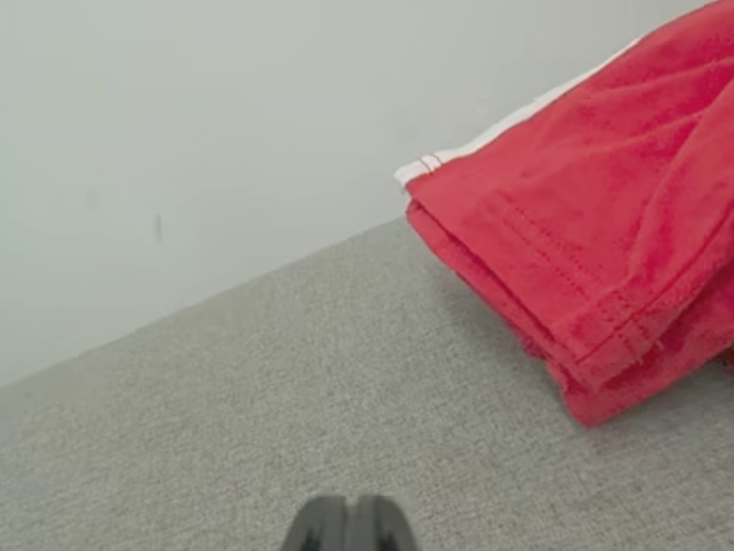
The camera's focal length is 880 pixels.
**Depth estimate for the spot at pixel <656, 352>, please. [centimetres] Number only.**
20.6

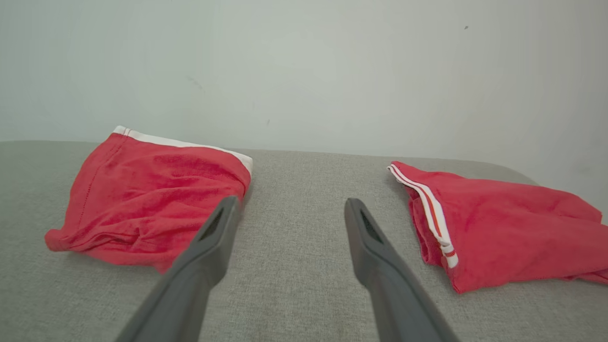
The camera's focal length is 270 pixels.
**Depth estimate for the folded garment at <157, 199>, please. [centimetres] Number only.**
22.7

